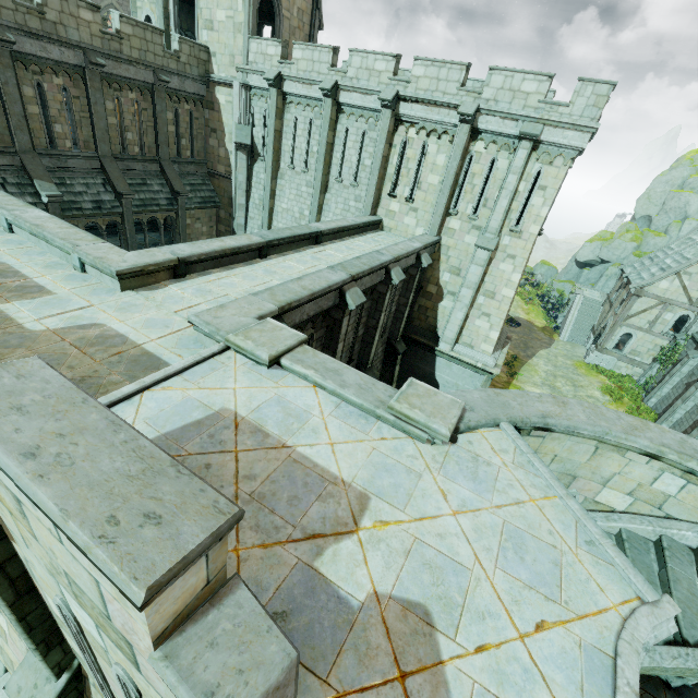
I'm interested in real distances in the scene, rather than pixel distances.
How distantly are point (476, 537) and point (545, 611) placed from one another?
854 mm

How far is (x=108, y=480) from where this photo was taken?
2.13 metres

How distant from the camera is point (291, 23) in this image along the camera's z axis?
2016 cm

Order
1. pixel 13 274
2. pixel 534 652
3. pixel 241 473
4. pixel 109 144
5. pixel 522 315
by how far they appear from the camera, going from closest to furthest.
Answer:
pixel 534 652, pixel 241 473, pixel 13 274, pixel 109 144, pixel 522 315

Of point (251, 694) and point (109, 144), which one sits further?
point (109, 144)

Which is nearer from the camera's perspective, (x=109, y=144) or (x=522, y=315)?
(x=109, y=144)

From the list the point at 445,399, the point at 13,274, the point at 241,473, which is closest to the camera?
the point at 241,473

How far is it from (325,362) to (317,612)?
12.1 ft

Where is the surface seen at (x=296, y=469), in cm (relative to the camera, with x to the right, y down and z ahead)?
(-65, 148, 430)

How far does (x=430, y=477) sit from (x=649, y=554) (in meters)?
4.78

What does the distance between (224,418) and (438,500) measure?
301 centimetres

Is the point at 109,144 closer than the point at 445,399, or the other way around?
the point at 445,399

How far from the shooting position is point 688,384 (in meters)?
24.5

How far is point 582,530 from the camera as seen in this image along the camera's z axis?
434 cm

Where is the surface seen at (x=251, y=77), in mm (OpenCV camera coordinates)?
(-5235, -14536, 18719)

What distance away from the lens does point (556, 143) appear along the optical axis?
44.3 ft

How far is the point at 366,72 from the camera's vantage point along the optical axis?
1587cm

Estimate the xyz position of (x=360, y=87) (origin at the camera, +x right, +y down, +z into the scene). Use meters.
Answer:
(0.53, -12.05, 16.09)

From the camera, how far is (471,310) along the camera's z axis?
17.5 m

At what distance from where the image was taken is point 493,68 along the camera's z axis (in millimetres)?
13586

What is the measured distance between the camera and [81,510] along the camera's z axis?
1915 mm

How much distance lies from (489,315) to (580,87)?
9159mm

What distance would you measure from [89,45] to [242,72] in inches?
271
